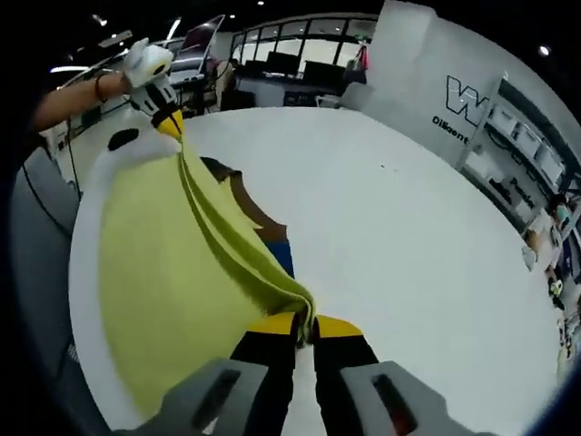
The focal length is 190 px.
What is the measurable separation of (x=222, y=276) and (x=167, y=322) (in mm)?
58

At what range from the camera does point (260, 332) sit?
0.080m

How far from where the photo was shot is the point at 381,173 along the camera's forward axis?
35.7cm

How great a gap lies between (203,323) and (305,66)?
13.582ft

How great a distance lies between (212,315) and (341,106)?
7.840ft

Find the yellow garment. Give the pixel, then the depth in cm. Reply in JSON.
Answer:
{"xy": [172, 263], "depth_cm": 12.8}

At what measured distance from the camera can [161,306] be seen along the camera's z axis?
0.337 feet

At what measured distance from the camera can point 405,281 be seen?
184 millimetres

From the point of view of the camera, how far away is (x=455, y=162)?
1678 millimetres

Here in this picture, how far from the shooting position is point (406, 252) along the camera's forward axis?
0.707 feet

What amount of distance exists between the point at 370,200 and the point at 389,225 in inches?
2.12

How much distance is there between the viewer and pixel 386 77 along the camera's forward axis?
169.8 cm

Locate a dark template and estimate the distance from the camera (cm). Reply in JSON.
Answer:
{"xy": [259, 222], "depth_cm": 20.1}

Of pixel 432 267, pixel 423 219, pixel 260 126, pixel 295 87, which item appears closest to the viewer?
pixel 432 267

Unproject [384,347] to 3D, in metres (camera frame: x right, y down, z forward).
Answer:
(0.072, 0.104, 0.130)

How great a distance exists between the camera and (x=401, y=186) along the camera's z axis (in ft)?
1.113

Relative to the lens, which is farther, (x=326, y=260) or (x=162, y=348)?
(x=326, y=260)

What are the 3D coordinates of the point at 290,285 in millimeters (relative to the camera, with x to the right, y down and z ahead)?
(-7, 40, 126)

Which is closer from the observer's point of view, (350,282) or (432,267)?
(350,282)
